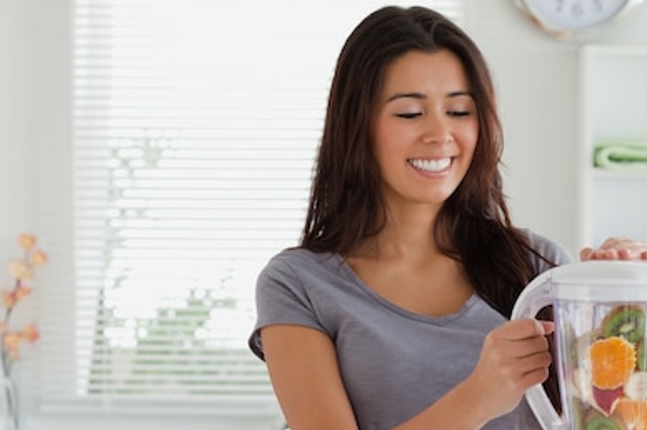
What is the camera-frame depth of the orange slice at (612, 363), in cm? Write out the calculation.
Edges: (612, 336), (612, 390)
Physical size across the view ~ 5.9 cm
Size in pixels = 390 - 336 = 54 px
Focal length ~ 2450 px
Depth = focal length * physical size / size in pixels = 2450 * 5.9 / 54 = 267.7 cm
